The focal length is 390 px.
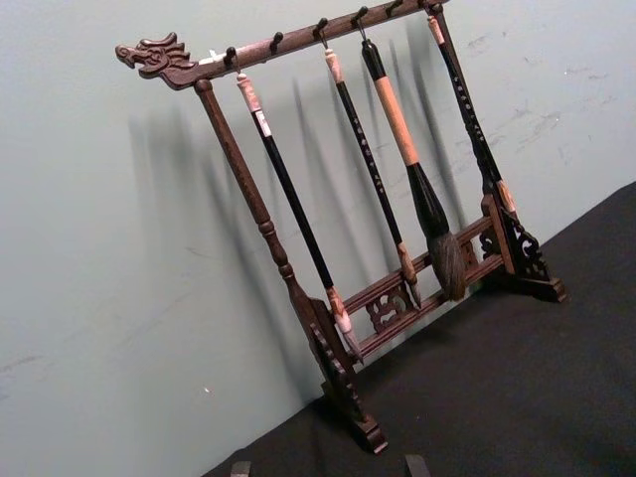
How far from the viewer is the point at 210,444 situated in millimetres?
398

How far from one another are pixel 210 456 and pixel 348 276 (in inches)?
9.21

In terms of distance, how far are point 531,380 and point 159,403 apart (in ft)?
1.130

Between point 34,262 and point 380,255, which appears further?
point 380,255

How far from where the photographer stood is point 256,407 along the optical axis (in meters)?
0.410

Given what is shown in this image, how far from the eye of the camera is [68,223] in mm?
323

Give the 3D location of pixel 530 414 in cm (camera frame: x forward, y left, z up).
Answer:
(31.5, -17.1, -14.8)

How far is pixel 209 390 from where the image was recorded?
0.390 meters

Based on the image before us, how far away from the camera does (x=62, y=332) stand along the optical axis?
337mm

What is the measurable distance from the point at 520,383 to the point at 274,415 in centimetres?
24.6

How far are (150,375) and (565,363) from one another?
380 mm

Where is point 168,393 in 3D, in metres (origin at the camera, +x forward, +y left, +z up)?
(0.376, 0.146, -0.155)

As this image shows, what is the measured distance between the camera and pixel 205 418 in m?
0.393

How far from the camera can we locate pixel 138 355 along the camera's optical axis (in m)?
0.361

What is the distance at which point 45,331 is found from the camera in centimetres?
33.2

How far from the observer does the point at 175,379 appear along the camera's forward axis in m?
0.377

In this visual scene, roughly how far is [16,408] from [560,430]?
0.447m

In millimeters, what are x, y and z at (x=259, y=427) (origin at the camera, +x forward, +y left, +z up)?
(414, 63, -207)

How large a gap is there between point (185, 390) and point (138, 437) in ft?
0.203

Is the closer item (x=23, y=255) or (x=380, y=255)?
(x=23, y=255)
